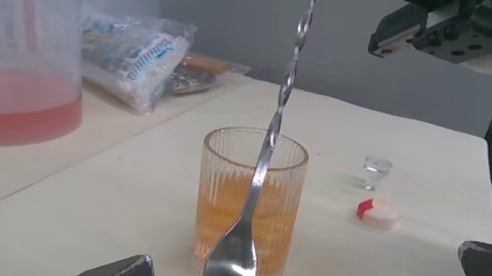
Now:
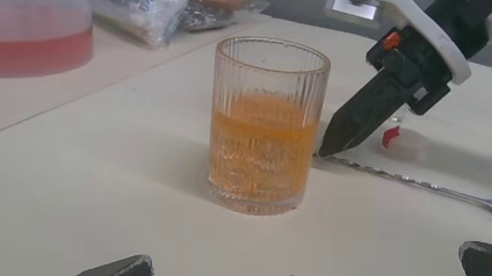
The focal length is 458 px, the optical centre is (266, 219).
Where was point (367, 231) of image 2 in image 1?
out of view
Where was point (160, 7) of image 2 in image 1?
[147, 76]
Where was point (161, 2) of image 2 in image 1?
[148, 72]
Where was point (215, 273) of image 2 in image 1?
out of view
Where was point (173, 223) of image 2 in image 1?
out of view
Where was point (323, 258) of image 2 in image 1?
out of view
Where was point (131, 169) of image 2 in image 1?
[121, 245]
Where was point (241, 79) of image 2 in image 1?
[228, 170]
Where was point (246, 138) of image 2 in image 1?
[231, 222]
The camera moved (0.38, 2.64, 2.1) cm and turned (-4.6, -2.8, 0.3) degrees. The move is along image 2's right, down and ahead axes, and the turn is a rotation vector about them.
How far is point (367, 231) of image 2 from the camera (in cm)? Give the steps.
Same point in image 1: out of view, so can't triangulate
Estimated depth: about 28.5 cm
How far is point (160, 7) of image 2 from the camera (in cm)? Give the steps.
Same point in image 1: (147, 76)
Lens distortion: small
Corrected for the turn = (147, 76) rotated by (4.6, 2.8, -0.3) degrees = (167, 37)
Parallax in y = 37 - 7 = 30 px
Pixels from centre = 37 - 219 = -182 px
Depth = (focal length * move down - pixels from centre * move ahead) / parallax = (458 * 2.64 - (-182) * 2.1) / 30 = (1209.12 - (-382.2)) / 30 = 1591.32 / 30 = 53.0 cm
